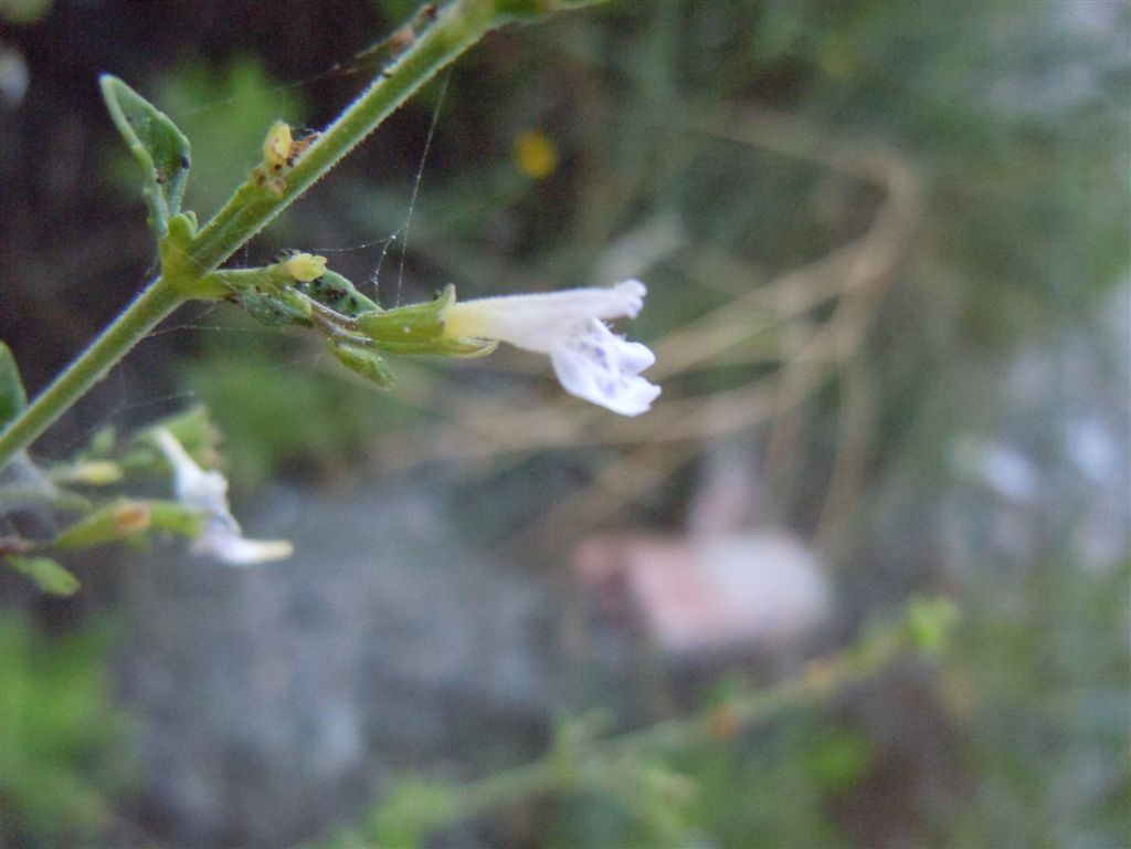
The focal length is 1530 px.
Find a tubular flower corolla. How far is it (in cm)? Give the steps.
Location: (569, 338)
Edges: (452, 304), (657, 386)
Size in the image = sqrt((657 - 452)^2 + (386 - 304)^2) = 221 px
Physical size ≈ 1.1 cm
Distance from the camera = focal length * physical size / size in the image = 1530 * 1.1 / 221 = 7.6 cm
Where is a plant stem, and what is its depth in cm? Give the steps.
Location: (676, 730)
Edges: (422, 821), (913, 646)
Size in the image = sqrt((913 - 422)^2 + (821 - 646)^2) = 521 px
Physical size ≈ 4.6 cm
Distance from the camera = focal length * physical size / size in the image = 1530 * 4.6 / 521 = 13.5 cm
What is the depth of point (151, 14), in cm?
14.7
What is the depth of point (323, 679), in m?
0.188
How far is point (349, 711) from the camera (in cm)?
18.8
